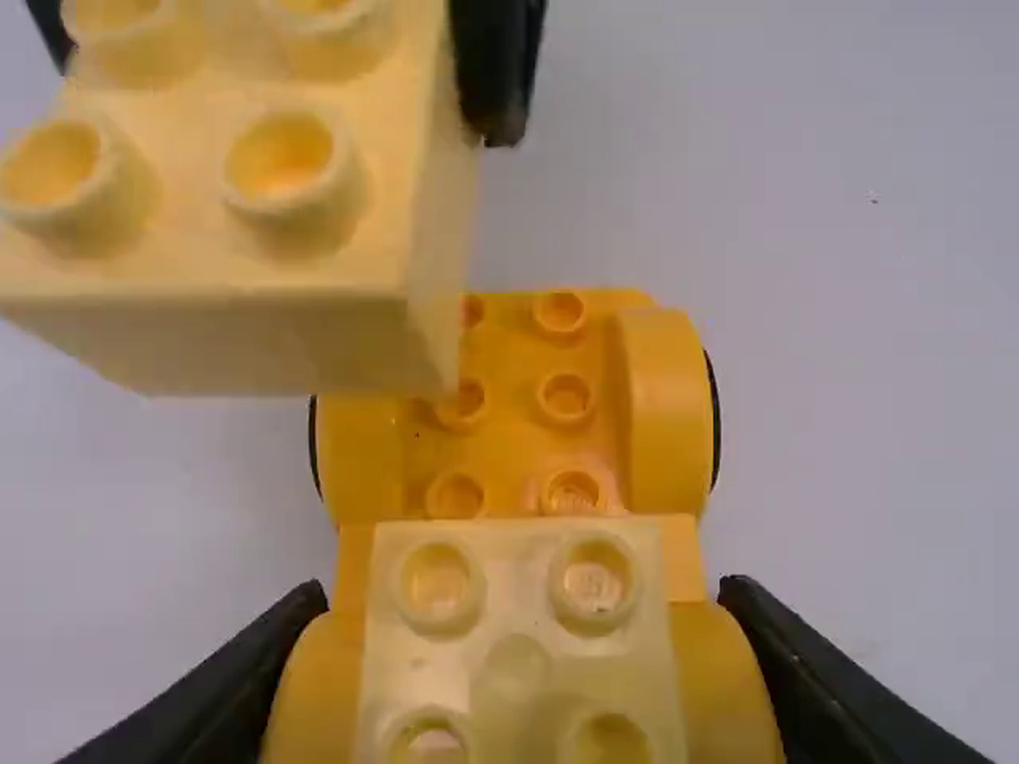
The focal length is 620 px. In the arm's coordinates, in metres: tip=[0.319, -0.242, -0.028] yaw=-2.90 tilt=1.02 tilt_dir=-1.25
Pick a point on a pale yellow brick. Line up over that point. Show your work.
Pale yellow brick: pixel (518, 656)
Where the gripper would land: (526, 613)
Gap right in the picture ≈ 0.002 m
Gap up in the picture ≈ -0.011 m
Picture right, in the arm's axes = (cos(yaw), sin(yaw)) = (cos(-2.90), sin(-2.90)) = (-0.971, -0.239)
Picture up, in the arm's axes = (-sin(yaw), cos(yaw)) = (0.239, -0.971)
Move = gap right × picture right + gap up × picture up = 0.002 × (-0.971, -0.239) + (-0.011) × (0.239, -0.971) = (-0.005, 0.010) m
Goal = tip + move = (0.319, -0.242) + (-0.005, 0.010) = (0.314, -0.232) m
Length of the move = √((-0.005)² + 0.010²) = 0.011 m
Lined up already (within 0.02 m)? 0.011 < 0.02, so yes
